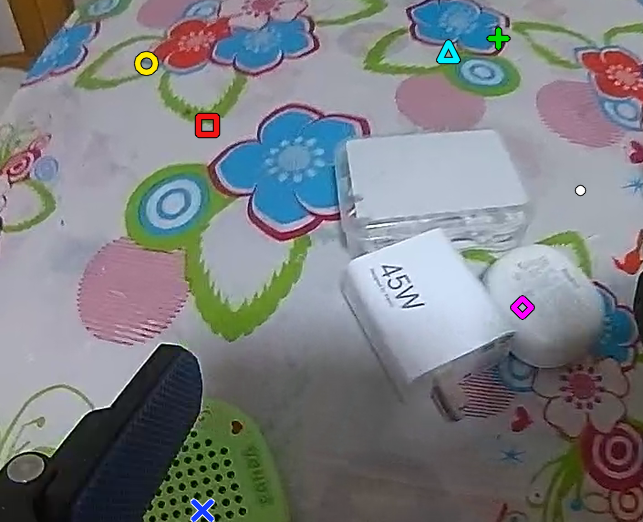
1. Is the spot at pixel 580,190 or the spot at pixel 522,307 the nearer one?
the spot at pixel 522,307
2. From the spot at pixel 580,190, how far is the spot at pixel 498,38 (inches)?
5.9 in
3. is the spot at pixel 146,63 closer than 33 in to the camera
yep
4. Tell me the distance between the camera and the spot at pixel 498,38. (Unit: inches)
14.1 in
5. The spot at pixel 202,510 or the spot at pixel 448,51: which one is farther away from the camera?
the spot at pixel 448,51
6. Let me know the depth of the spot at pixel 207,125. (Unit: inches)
12.4 in
